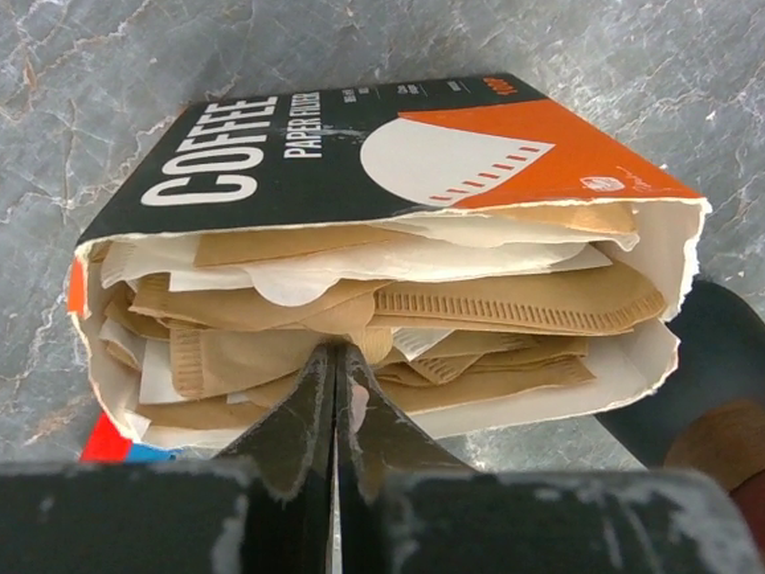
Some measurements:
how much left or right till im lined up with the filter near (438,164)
right 1 in

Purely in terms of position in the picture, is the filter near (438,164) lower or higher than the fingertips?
higher

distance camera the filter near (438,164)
~6 in

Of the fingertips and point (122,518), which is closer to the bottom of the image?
point (122,518)

